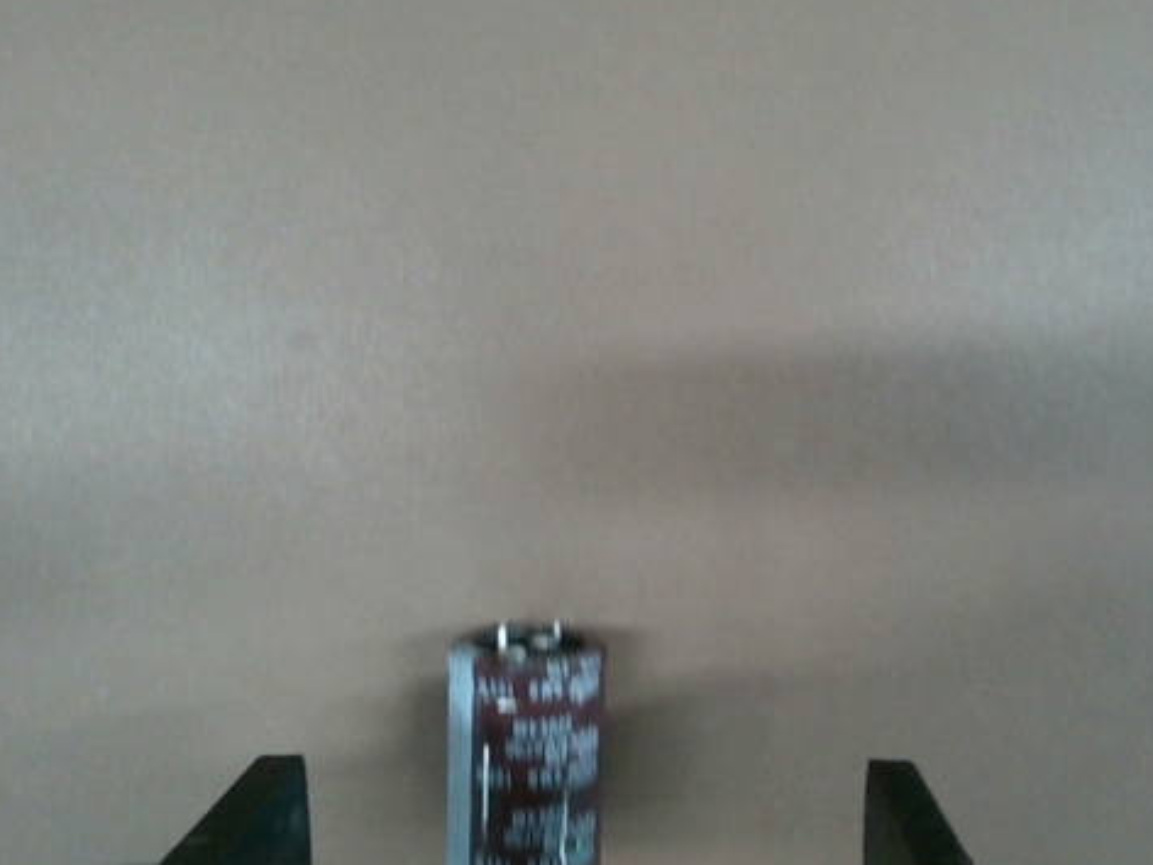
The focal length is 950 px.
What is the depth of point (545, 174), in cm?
19.0
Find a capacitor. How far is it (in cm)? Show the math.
Location: (526, 680)
Endpoints: (451, 764), (597, 767)
Apparent span = sqrt((597 - 451)**2 + (767 - 764)**2) = 146 px
Physical span ~ 2.7 cm
Depth = focal length * physical span / apparent span = 950 * 2.7 / 146 = 17.6 cm
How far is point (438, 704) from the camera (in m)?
0.197
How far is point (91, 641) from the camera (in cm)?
19.2
